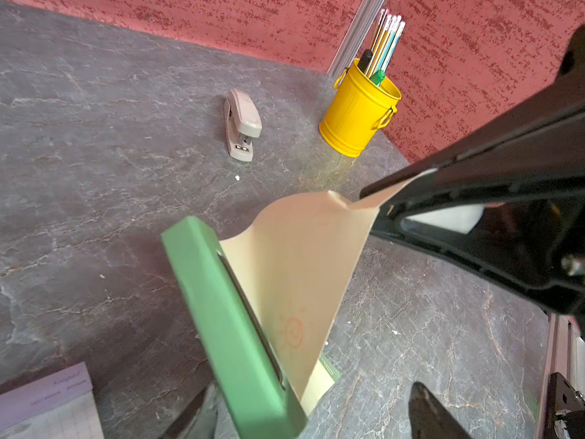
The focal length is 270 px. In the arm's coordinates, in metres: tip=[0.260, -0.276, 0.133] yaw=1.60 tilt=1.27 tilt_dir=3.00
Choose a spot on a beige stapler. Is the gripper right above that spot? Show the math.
Beige stapler: pixel (241, 116)
Where the gripper would land: (303, 403)
Error right in the image ≈ -0.056 m
Error up in the image ≈ 0.291 m
Image right, in the arm's axes = (cos(yaw), sin(yaw)) = (cos(1.60), sin(1.60)) = (-0.029, 1.000)
Image up, in the arm's axes = (-sin(yaw), cos(yaw)) = (-1.000, -0.029)
Move = error right * image right + error up * image up = -0.056 * (-0.029, 1.000) + 0.291 * (-1.000, -0.029) = (-0.289, -0.064) m
New position = tip + move = (0.260, -0.276) + (-0.289, -0.064) = (-0.029, -0.340) m
Length of the move = sqrt((-0.289)^2 + (-0.064)^2) = 0.296 m
Lined up (within 0.02 m)? 0.296 >= 0.02, so no
